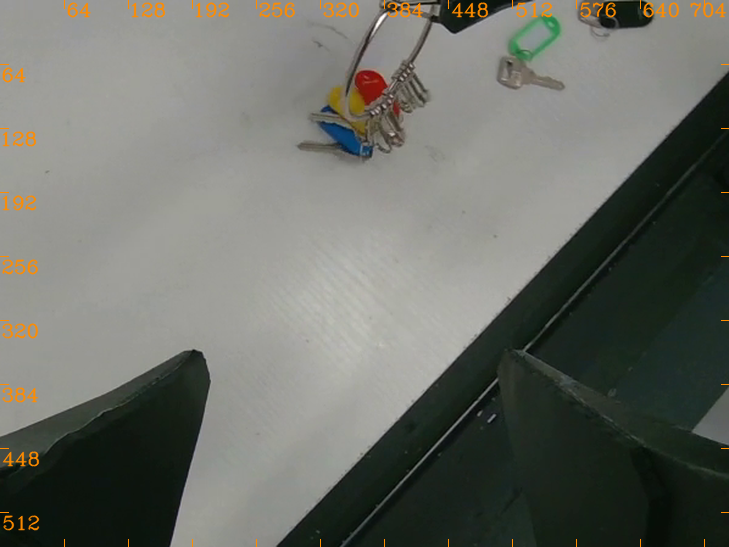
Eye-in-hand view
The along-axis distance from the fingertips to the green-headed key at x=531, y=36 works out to 33.7 cm.
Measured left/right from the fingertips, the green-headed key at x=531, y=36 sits 13.3 cm to the right.
